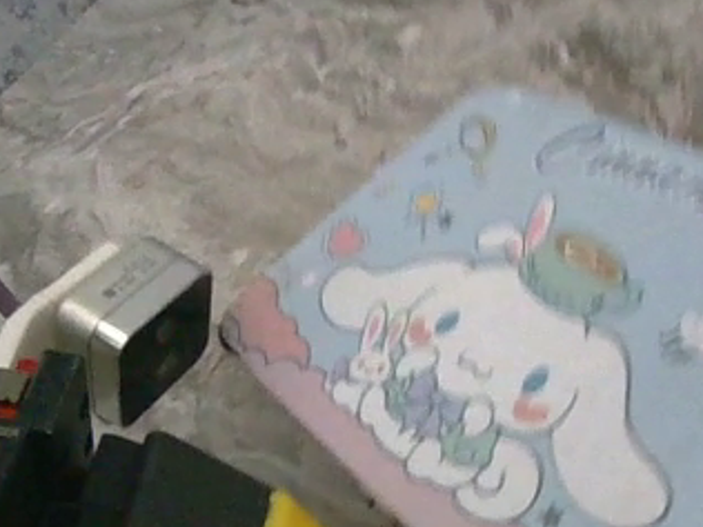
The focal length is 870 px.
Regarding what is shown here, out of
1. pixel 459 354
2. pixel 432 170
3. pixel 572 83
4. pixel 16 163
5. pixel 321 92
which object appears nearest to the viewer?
pixel 459 354

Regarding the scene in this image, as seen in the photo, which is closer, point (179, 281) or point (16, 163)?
point (179, 281)

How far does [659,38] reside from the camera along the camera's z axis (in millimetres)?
402

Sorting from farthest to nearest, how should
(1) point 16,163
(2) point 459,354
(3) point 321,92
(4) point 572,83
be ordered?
(1) point 16,163
(3) point 321,92
(4) point 572,83
(2) point 459,354

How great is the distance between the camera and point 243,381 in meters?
0.369

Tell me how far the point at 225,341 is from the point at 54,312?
2.08 inches

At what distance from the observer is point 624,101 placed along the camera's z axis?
38.3cm

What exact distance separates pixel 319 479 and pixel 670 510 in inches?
6.51

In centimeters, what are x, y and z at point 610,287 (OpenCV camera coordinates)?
(6.6, 0.6, 21.7)

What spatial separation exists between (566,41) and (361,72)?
0.396ft

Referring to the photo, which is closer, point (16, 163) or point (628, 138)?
point (628, 138)

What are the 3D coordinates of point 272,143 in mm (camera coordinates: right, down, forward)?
(-42, -65, 490)

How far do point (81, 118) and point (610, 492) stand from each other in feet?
1.709

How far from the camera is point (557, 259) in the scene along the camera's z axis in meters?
0.232

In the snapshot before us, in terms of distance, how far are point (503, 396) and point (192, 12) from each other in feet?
1.731

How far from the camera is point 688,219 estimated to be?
8.66 inches

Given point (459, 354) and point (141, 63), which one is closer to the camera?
point (459, 354)

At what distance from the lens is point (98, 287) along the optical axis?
245 millimetres

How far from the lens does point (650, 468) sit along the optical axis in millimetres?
179

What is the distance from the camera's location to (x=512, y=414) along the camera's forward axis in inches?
8.05

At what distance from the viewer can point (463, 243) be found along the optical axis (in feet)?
0.830

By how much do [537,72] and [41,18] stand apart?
0.544m

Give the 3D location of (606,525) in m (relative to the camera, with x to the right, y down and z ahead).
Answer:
(0.054, 0.055, 0.176)
